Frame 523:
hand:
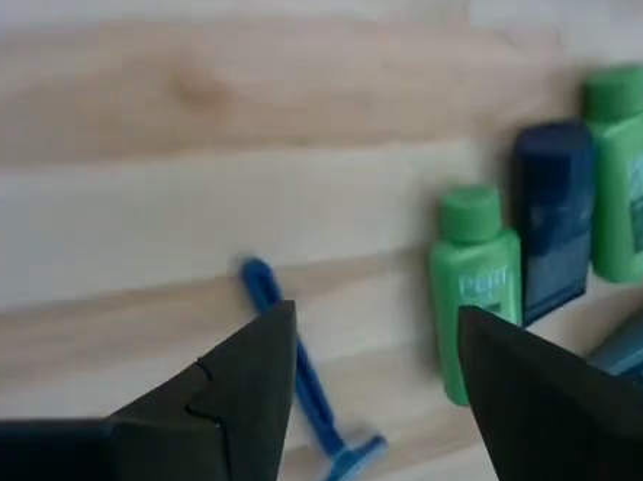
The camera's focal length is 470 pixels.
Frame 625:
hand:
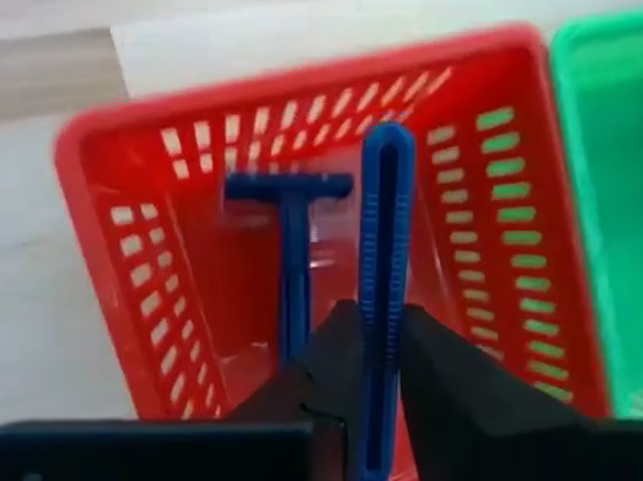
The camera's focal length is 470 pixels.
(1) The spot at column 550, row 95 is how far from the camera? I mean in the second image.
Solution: 117mm.
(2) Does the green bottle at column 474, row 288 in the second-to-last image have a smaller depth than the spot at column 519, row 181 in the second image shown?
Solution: No.
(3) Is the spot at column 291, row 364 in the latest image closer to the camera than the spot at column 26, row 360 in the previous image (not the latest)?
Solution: Yes.
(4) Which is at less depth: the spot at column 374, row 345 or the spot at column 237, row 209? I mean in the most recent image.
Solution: The spot at column 374, row 345.
